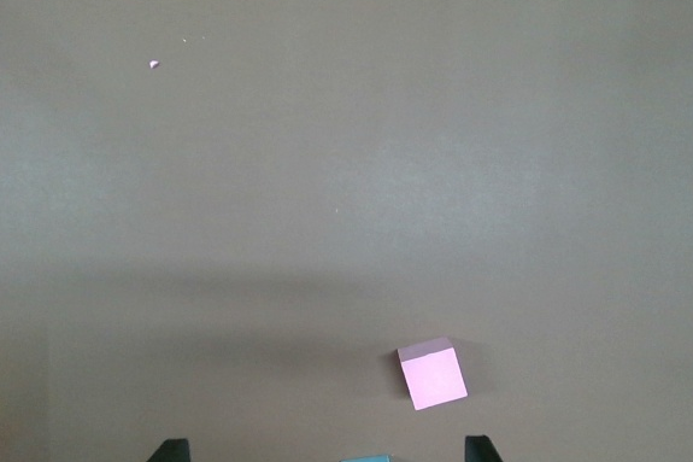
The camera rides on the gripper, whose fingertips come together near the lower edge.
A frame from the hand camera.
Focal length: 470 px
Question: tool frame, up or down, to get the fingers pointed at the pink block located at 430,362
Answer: Move down.

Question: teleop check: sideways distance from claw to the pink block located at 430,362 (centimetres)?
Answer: Roughly 9.4 centimetres to the right.

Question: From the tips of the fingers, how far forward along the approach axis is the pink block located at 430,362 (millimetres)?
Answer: Around 350 millimetres to go.

